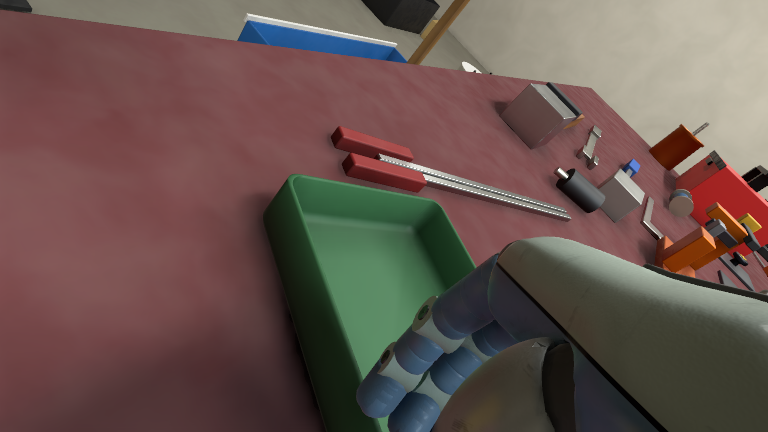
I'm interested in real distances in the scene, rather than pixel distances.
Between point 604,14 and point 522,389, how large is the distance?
507.6 cm

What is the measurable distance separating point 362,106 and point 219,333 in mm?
293

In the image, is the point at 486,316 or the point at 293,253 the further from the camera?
the point at 293,253

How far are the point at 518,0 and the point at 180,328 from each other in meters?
5.212

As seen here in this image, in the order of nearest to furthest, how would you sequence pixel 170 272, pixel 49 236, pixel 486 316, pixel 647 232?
1. pixel 486 316
2. pixel 49 236
3. pixel 170 272
4. pixel 647 232

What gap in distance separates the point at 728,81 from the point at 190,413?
4.979 meters

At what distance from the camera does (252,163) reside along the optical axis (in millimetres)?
289

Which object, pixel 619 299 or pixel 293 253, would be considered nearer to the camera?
pixel 619 299

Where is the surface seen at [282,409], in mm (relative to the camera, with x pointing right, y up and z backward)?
(-44, -83, -197)

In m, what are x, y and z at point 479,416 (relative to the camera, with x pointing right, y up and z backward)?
(0.016, -0.033, -0.075)

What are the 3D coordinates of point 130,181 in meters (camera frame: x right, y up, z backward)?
(-0.124, 0.017, -0.224)

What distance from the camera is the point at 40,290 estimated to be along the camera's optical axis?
0.556 ft

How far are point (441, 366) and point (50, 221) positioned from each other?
167 millimetres

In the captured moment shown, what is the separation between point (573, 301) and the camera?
0.078 m

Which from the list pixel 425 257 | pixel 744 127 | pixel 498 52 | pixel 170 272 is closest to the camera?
pixel 170 272

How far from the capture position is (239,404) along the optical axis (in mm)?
187

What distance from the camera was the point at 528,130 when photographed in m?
0.713

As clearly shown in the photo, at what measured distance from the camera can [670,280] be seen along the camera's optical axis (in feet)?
0.245

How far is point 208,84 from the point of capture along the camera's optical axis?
314 mm

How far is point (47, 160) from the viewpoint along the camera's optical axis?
20.5 cm

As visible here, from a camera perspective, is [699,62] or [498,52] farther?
[498,52]

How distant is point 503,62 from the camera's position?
4.873 meters

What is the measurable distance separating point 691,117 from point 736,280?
3.730m
